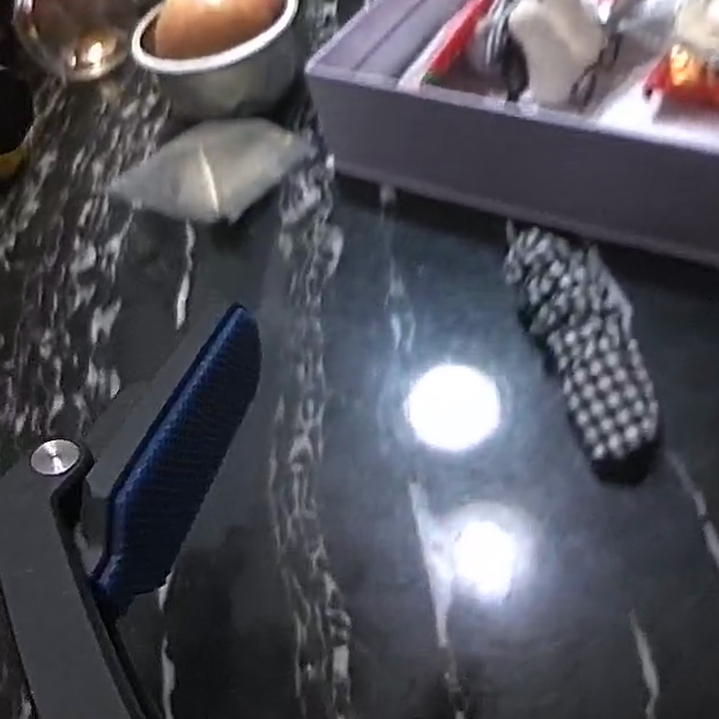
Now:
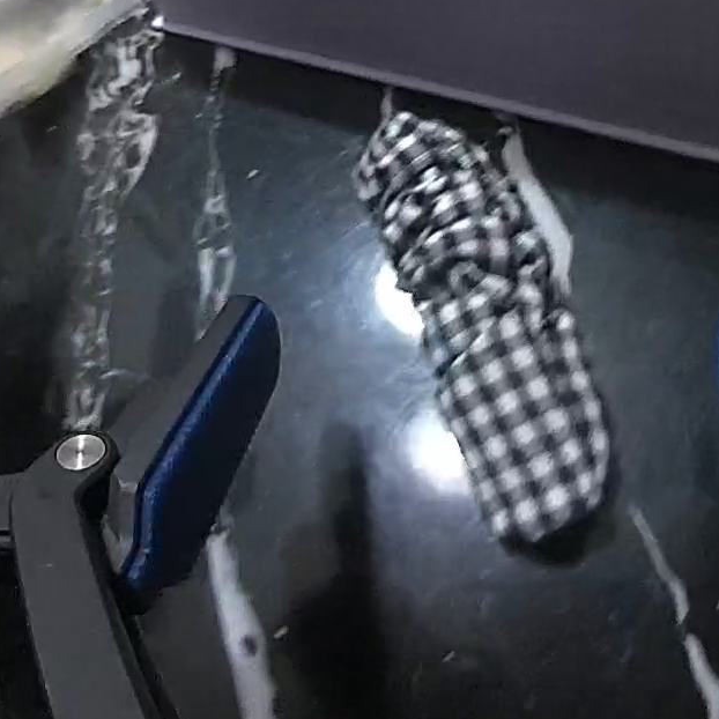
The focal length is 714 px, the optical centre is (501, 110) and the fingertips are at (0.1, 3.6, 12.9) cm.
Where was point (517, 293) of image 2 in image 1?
[607, 328]
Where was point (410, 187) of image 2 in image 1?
[544, 272]
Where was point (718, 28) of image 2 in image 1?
[717, 183]
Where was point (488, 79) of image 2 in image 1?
[573, 211]
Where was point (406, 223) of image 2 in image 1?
[542, 292]
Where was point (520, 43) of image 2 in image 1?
[598, 191]
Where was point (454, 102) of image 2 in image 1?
[551, 227]
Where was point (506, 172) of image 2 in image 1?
[594, 266]
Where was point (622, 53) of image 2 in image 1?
[657, 198]
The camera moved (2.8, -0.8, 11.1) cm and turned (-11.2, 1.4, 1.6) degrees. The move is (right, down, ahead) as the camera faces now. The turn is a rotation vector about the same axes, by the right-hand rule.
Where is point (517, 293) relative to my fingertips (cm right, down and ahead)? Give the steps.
Match in image 1: (607, 328)
Lens distortion: too large to triangulate
Depth by eye ≈ 12.9 cm
Right of the camera = (x - centre x) · depth / focal length = (517 - 501) · 12.9 / 714 = 0.3 cm
Down from the camera = (y - centre y) · depth / focal length = (293 - 110) · 12.9 / 714 = 3.3 cm
From the fingertips = (right, down, depth) - fingertips = (0.3, 3.3, 12.9) - (0.1, 3.6, 12.9) = (0.2, -0.3, 0.0) cm
If I closed now, would that point be between the fingertips? yes
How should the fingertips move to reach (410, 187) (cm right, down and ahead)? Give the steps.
Match in image 1: (544, 272)
Lens distortion: small
Corrected for the turn = (544, 272) rotated by (11.2, -1.4, -1.6) degrees = (528, 129)
Parallax in x = 528 - 410 = 118 px
Pixels from centre = 528 - 501 = 27 px
Depth = (focal length · move right - pixels from centre · move ahead) / parallax = (714 · 2.8 - 27 · 11.1) / 118 = (1999.2 - 299.7) / 118 = 1699.5 / 118 = 14.4 cm
Right of the camera = (x - centre x) · depth / focal length = (410 - 501) · 14.4 / 714 = -1.8 cm
Down from the camera = (y - centre y) · depth / focal length = (187 - 110) · 14.4 / 714 = 1.6 cm
From the fingertips = (right, down, depth) - fingertips = (-1.8, 1.6, 14.4) - (0.1, 3.6, 12.9) = (-1.9, -2.0, 1.5) cm
If I closed now, would that point be between the fingertips? no
